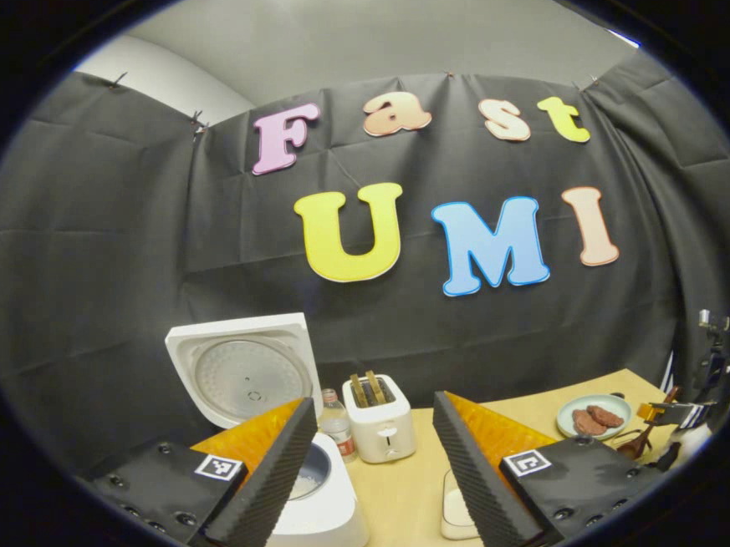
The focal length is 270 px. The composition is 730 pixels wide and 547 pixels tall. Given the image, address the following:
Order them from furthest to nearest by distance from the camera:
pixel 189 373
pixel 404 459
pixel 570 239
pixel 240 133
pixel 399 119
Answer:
pixel 240 133 > pixel 399 119 > pixel 570 239 > pixel 404 459 > pixel 189 373

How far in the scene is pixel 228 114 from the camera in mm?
1721

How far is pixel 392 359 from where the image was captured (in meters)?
0.821

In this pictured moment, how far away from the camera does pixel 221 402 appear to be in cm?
40.2

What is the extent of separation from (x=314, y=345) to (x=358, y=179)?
651mm

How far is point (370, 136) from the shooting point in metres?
0.854

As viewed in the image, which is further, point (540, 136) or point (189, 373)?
point (540, 136)

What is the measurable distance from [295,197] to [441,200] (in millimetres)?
501

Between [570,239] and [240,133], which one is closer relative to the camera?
[570,239]

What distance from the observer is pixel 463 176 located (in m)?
0.797

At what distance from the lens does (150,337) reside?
0.678m

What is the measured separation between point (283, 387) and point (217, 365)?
0.128 meters

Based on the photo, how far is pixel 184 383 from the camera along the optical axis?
36.4 cm

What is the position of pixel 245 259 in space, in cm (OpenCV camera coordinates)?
(-43.4, -6.0, 89.9)

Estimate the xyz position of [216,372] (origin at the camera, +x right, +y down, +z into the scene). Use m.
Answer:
(-0.265, 0.198, 0.390)

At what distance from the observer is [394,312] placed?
2.701 feet

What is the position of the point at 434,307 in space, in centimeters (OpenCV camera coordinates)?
(21.6, 12.1, 80.4)

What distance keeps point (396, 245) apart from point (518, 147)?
2.070 feet

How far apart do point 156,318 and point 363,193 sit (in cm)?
88.7

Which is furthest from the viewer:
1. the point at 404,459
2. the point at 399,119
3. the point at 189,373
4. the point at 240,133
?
the point at 240,133

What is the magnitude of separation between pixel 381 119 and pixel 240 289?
89.1 cm

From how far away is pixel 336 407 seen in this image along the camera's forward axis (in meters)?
0.528

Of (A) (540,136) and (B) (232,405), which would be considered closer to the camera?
(B) (232,405)
